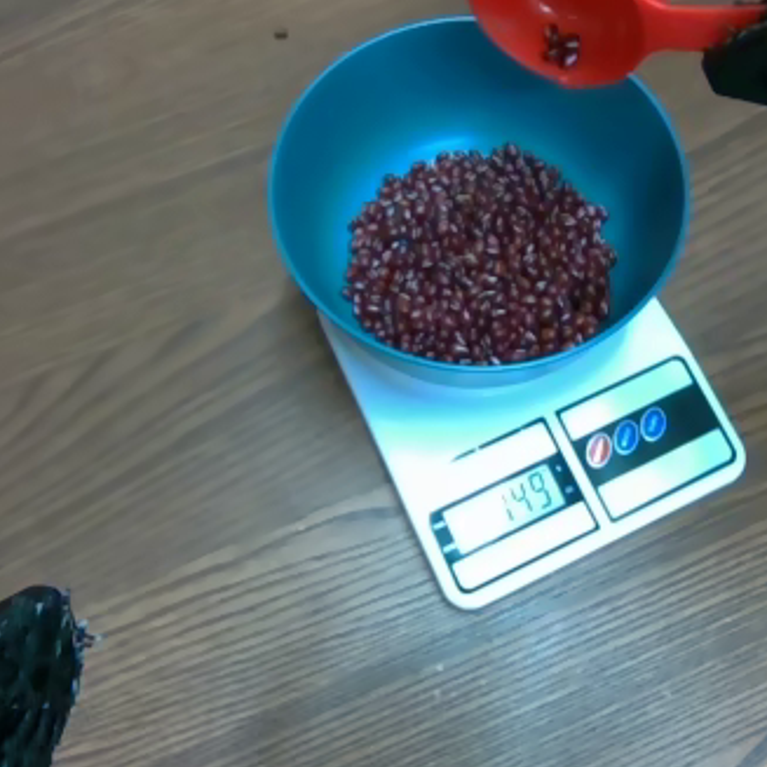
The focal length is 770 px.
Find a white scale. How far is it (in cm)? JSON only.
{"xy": [542, 465], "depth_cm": 34.4}
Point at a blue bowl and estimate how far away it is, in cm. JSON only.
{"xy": [423, 94], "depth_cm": 35.9}
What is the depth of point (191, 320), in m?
0.395
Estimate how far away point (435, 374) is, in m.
0.289
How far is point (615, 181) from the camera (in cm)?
35.4
